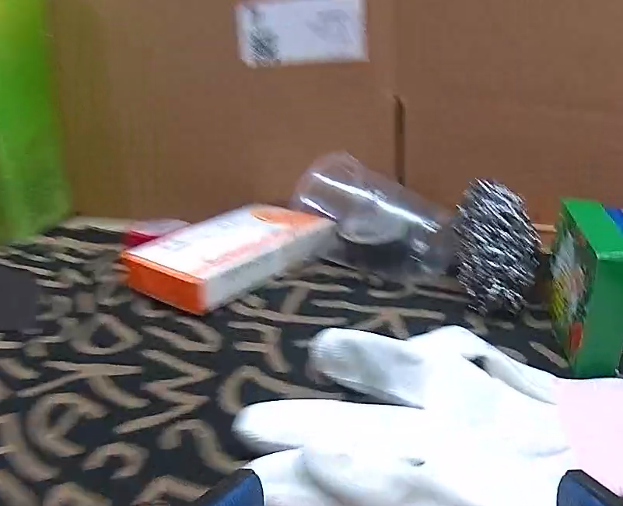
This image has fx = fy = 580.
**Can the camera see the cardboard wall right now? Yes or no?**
Yes

